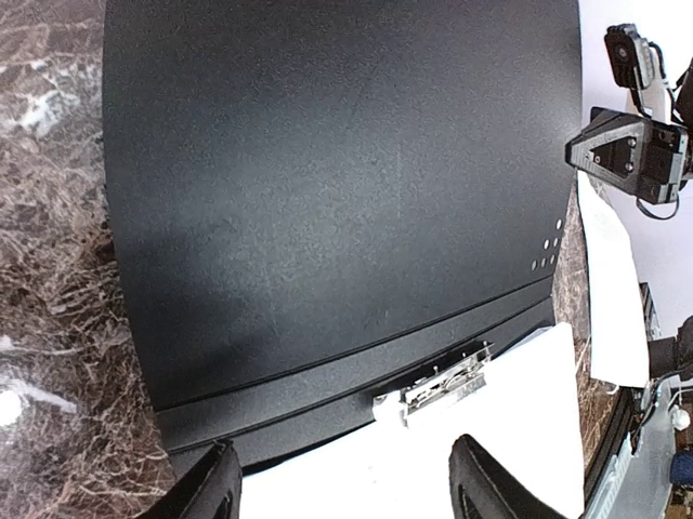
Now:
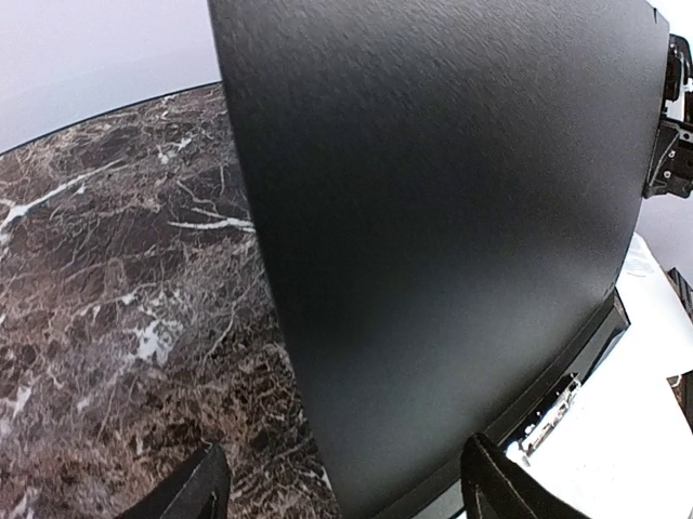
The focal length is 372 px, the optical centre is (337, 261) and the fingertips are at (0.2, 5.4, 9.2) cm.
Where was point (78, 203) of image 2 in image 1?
out of view
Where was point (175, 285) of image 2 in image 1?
[93, 61]
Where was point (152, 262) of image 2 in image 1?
[80, 34]
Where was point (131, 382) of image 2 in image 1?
[1, 148]
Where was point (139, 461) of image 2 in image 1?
out of view
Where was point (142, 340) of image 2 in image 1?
[31, 107]
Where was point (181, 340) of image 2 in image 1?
[71, 115]
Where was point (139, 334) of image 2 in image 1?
[31, 101]
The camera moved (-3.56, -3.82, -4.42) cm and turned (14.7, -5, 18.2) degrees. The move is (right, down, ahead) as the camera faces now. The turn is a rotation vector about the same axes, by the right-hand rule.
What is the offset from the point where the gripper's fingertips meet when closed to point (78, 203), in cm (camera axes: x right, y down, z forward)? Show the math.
In image 1: out of view, so can't triangulate
Depth by eye ≈ 23.5 cm
Right of the camera ≈ -19.8 cm
Down from the camera ≈ -4.4 cm
From the fingertips = (right, down, depth) - fingertips = (-19.8, -4.4, 23.5) - (0.2, 5.4, 9.2) = (-20.0, -9.8, 14.3) cm
Between the fingers? no
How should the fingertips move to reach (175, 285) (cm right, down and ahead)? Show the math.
In image 1: (93, 61)
Lens distortion: too large to triangulate
Depth by eye ≈ 22.6 cm
Right of the camera ≈ -10.5 cm
Down from the camera ≈ 1.6 cm
From the fingertips = (right, down, depth) - fingertips = (-10.5, 1.6, 22.6) - (0.2, 5.4, 9.2) = (-10.7, -3.8, 13.4) cm
Between the fingers? no
